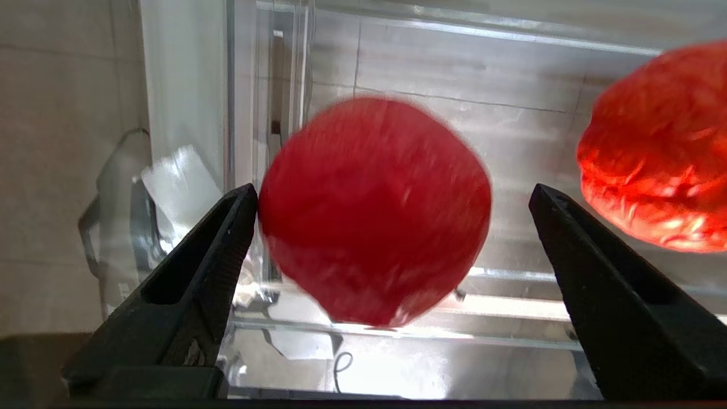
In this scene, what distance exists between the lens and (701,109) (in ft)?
0.35

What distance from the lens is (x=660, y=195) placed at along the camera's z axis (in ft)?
0.39

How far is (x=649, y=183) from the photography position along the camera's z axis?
12.1 cm

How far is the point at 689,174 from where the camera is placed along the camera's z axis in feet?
0.37

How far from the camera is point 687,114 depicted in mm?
110

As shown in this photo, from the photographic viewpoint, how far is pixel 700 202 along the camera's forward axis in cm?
11.3

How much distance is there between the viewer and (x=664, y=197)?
119mm

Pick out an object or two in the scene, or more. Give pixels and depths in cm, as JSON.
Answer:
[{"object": "orange-red ball", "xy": [659, 153], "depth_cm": 11.7}]
